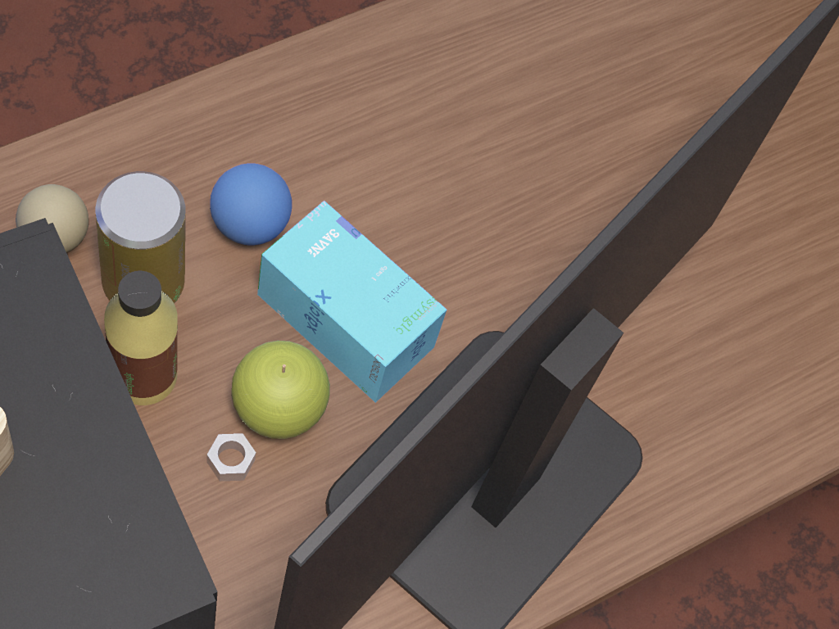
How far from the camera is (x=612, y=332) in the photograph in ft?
3.423

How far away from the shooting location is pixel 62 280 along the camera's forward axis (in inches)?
45.00

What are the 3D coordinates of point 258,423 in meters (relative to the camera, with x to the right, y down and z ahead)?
(-0.121, 0.082, 1.237)

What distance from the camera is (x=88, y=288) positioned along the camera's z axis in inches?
51.79

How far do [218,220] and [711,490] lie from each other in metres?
0.449

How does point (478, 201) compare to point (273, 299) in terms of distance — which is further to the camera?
point (478, 201)

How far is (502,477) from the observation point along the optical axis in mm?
1188

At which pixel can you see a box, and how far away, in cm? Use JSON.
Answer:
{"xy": [350, 300], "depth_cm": 126.1}

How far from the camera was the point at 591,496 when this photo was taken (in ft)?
4.214

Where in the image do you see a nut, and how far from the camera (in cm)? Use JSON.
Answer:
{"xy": [234, 444], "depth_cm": 126.4}

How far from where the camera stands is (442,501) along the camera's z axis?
1.107m

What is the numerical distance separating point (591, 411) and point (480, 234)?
18.2cm

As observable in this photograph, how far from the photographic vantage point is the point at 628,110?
1461mm

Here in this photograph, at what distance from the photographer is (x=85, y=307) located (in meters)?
1.136

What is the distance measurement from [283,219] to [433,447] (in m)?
0.452

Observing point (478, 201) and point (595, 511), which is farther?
point (478, 201)

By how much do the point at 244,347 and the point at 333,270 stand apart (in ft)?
0.337

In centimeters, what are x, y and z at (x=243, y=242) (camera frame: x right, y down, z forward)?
(-14.1, -5.8, 131.9)

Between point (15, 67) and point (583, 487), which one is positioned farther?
point (15, 67)
